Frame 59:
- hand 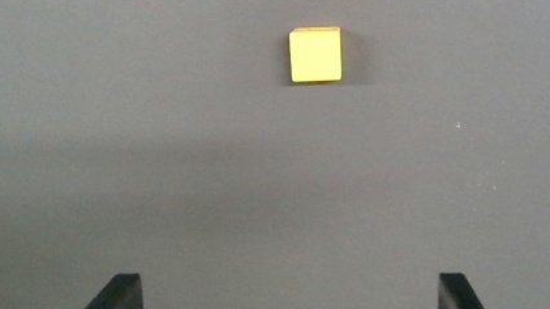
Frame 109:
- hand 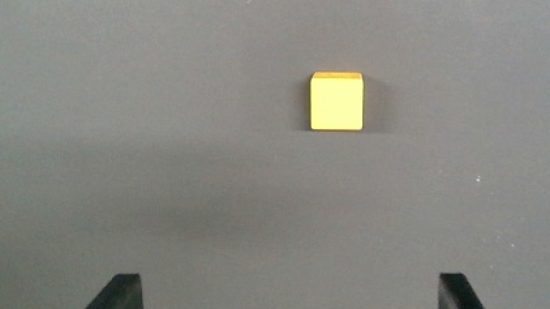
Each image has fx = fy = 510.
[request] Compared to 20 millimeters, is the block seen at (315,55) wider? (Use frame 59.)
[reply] Yep.
